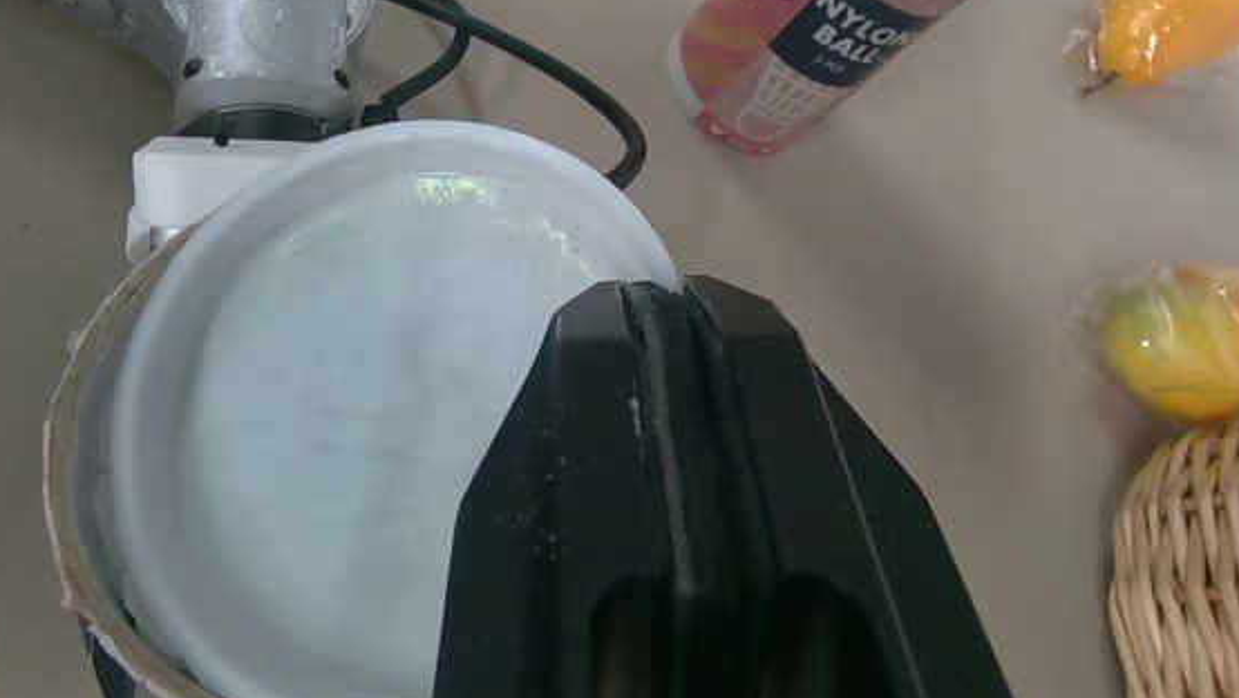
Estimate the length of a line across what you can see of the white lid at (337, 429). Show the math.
Actual size ≈ 6.7 cm
Endpoints: (201, 678), (501, 131)
Size in the image = √((501 − 201)² + (678 − 131)²) = 624 px
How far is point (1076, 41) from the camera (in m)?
0.481
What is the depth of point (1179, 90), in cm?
50.8
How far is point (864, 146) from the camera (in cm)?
38.5
